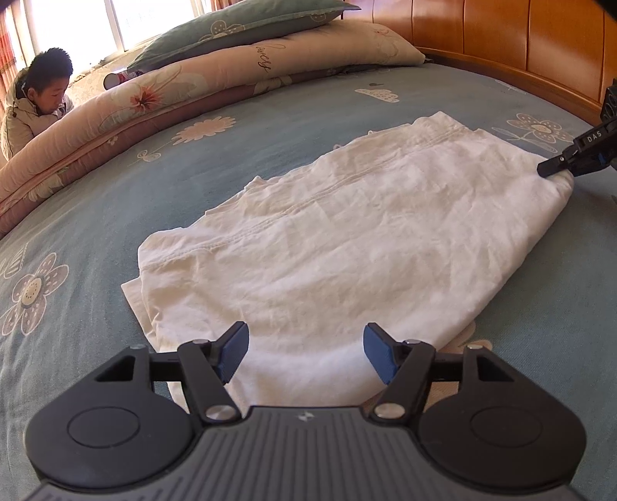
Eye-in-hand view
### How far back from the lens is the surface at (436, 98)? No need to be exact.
The depth is 21 inches.

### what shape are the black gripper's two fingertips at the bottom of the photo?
flat, slanted pads

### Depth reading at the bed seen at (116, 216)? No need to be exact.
It's 15 inches away.

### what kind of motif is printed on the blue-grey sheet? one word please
flowers

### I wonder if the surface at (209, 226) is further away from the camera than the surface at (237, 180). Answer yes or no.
No

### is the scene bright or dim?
bright, with daylight

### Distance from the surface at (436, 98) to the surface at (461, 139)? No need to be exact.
Just about 11 inches.

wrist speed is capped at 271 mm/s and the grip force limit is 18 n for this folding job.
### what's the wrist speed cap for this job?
the wrist speed is capped at 271 mm/s.

